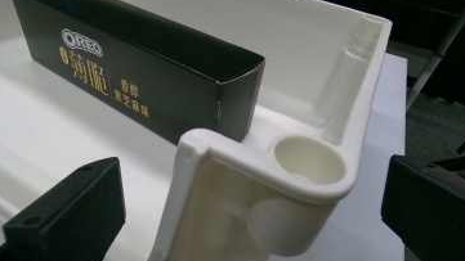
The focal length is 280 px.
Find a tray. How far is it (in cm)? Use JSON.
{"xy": [232, 201], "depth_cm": 7.1}
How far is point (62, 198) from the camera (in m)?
0.064
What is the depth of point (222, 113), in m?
0.146
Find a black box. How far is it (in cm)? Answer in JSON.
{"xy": [171, 75], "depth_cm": 14.7}
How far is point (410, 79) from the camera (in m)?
1.717
